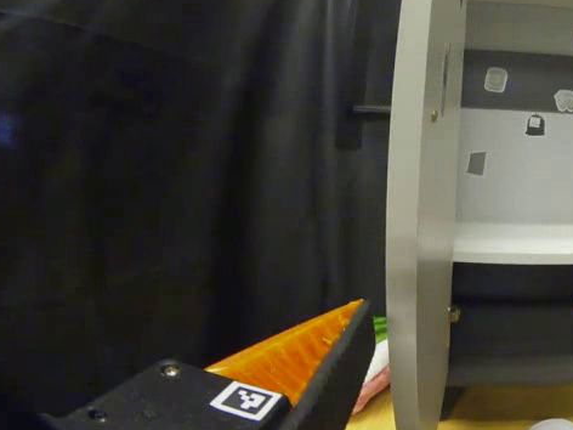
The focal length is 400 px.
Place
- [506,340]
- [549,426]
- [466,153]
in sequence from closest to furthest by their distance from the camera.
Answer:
[549,426] < [506,340] < [466,153]

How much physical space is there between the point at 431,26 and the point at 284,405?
0.175 m

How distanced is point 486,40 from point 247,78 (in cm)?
46.2

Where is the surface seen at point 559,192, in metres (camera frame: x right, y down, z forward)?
(0.447, -0.028, 0.530)

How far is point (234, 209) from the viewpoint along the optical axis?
743mm

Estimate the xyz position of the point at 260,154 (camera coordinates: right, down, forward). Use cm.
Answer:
(-5.5, -13.0, 77.6)

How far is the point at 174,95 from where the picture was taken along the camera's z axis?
0.628 metres

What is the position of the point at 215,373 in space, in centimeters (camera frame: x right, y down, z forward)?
(-2.9, 5.6, 11.4)

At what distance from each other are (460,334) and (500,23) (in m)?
0.578

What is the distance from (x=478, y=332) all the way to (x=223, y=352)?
479 millimetres

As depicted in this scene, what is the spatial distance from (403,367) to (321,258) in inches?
27.83

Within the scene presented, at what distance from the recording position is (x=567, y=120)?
49.2 centimetres

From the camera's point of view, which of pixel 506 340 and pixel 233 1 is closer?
pixel 506 340

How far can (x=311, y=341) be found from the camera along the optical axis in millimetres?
140

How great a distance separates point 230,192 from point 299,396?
0.643 meters

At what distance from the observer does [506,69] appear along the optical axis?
516mm

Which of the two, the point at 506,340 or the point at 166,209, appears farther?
the point at 166,209

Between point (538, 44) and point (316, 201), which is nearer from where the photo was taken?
point (538, 44)

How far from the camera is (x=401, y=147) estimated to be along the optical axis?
15.7 cm

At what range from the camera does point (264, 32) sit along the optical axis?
2.428ft

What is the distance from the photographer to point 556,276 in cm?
52.9

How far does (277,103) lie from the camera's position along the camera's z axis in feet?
2.595

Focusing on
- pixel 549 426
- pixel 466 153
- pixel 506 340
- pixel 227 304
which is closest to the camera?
pixel 549 426
